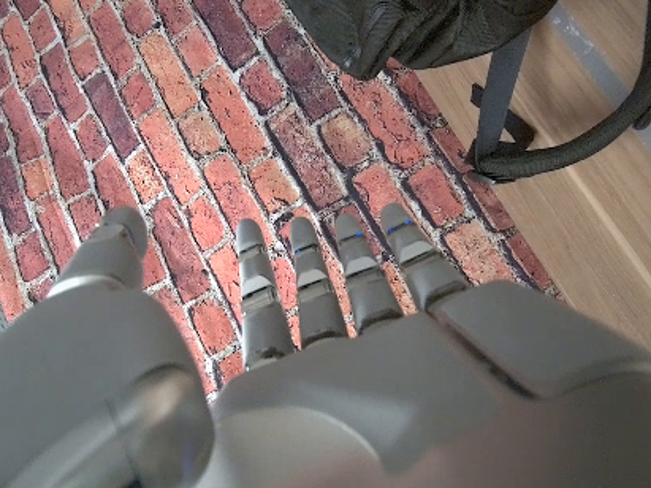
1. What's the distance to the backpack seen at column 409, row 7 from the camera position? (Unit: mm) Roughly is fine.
283 millimeters
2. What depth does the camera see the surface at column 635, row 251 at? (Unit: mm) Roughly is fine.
393 millimeters
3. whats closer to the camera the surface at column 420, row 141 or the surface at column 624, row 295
the surface at column 624, row 295
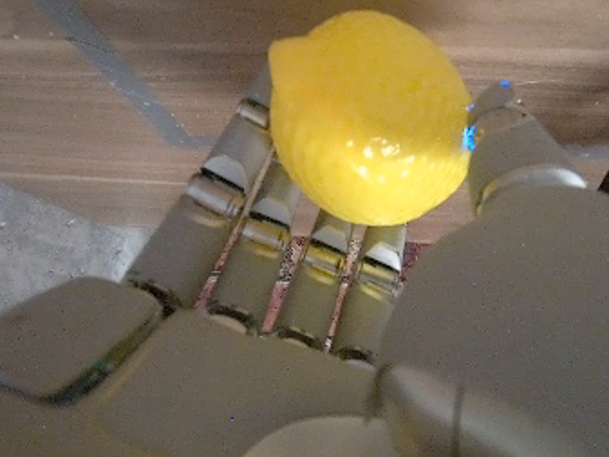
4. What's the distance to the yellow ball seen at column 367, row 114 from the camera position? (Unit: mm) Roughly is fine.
103 millimeters
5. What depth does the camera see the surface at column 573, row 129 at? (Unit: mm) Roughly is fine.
206 millimeters
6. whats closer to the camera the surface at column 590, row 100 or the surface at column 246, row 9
the surface at column 246, row 9
